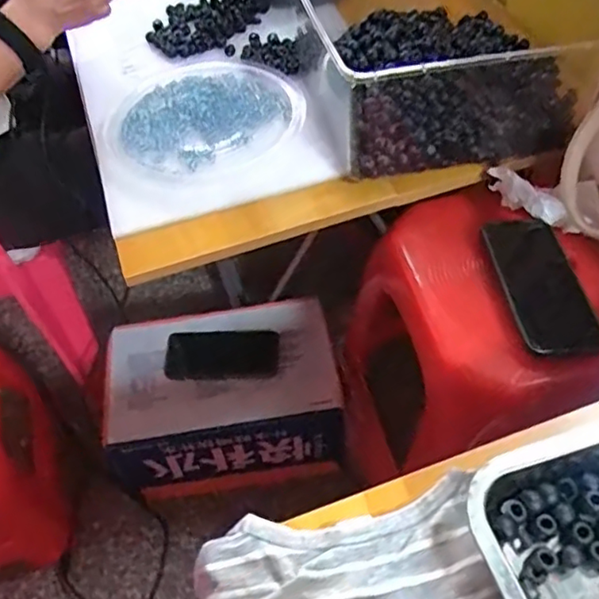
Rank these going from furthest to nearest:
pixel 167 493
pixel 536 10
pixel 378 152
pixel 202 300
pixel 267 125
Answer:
pixel 202 300, pixel 167 493, pixel 536 10, pixel 267 125, pixel 378 152

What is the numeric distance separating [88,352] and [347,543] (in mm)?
703

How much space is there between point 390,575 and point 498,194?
443mm

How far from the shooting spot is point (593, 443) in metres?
0.393

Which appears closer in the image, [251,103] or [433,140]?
[433,140]

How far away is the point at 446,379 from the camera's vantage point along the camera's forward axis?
0.581 meters

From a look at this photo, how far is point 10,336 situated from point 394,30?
90.3 centimetres

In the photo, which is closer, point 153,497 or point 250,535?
point 250,535

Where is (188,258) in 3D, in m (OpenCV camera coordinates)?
(-0.114, -0.043, 0.623)

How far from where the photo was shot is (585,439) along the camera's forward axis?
0.394 metres

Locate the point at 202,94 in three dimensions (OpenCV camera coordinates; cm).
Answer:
(-11.9, -25.4, 74.4)

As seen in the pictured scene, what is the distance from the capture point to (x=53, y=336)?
0.945m

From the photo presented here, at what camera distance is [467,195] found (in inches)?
26.84

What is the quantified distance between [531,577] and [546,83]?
53.1 centimetres

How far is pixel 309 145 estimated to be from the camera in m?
0.674

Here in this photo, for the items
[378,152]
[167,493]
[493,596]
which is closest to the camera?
[493,596]

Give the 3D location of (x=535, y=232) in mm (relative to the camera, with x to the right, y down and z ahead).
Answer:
(274, -79, 716)

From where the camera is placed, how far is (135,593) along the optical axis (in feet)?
3.020

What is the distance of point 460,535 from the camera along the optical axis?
399 mm

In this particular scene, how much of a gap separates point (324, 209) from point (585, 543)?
383 mm

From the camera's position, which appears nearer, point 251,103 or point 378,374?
point 251,103

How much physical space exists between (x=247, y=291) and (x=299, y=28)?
0.532 m

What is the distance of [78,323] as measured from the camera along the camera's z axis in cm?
95.4
